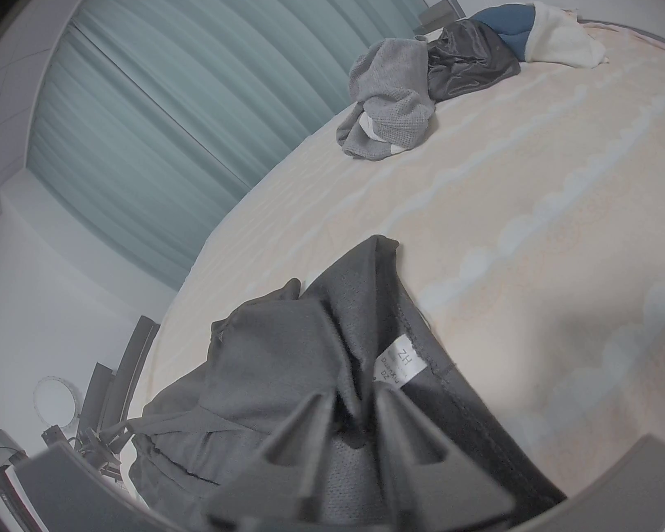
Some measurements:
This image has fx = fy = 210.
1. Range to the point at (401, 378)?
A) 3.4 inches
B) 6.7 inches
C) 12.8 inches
A
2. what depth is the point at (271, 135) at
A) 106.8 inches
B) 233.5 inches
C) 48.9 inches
C
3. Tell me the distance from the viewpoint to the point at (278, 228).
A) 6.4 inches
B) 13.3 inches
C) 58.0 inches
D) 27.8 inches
B
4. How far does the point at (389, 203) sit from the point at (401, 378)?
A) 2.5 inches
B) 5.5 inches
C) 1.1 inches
B
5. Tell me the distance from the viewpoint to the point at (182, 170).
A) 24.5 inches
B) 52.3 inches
B
